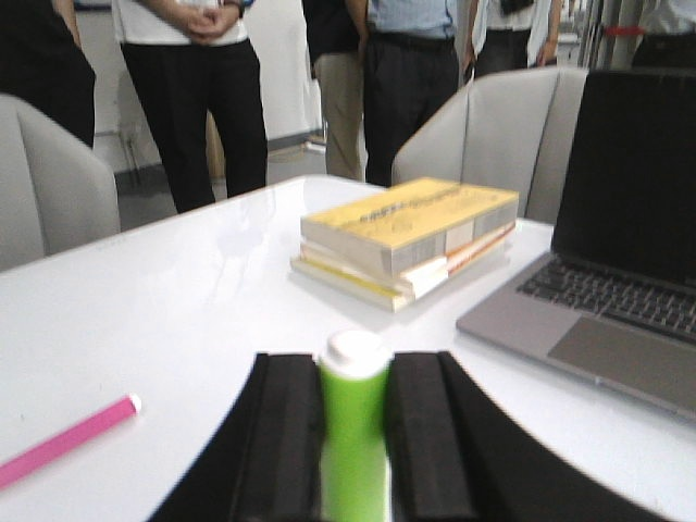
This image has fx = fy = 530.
Depth to the spot at (110,289), please.
578 mm

Between the spot at (500,94) and the spot at (99,479), which is further from where the shot was taken?
The spot at (500,94)

distance from camera to the spot at (499,489)?
72 mm

What's the range from the camera to the spot at (688,151)?
500 mm

Distance of the spot at (533,227) from the lens?
695 mm

Say the depth of the spot at (436,202).
602 mm

I need the actual distance from the spot at (500,94) to the spot at (436,202), not the on-screen one.
478 mm

